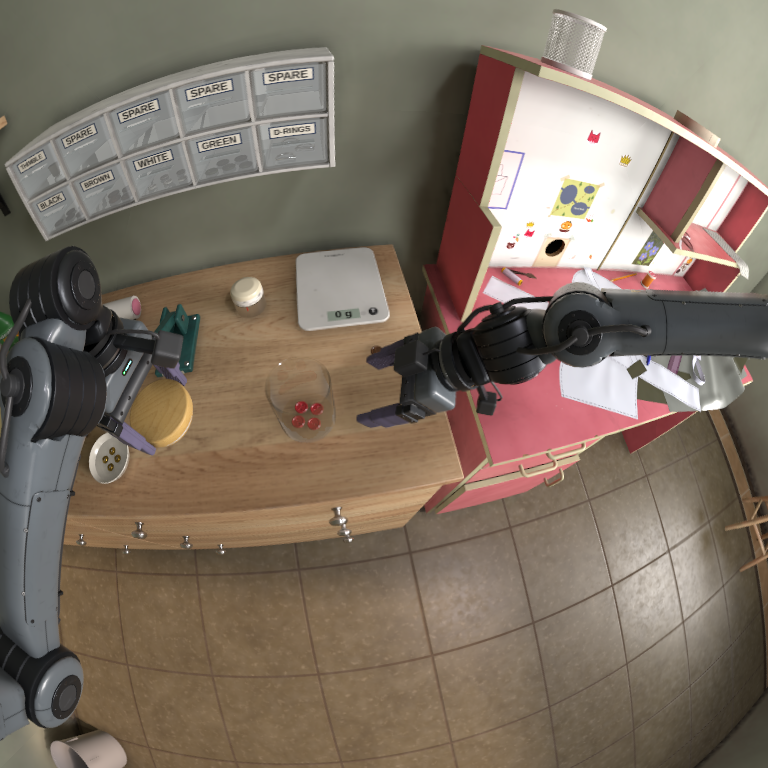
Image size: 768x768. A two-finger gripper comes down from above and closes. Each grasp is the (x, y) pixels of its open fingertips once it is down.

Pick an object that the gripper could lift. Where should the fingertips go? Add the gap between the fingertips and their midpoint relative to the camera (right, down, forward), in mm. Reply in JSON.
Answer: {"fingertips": [[229, 305], [268, 290]], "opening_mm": 81, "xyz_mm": [-260, -165, 621]}

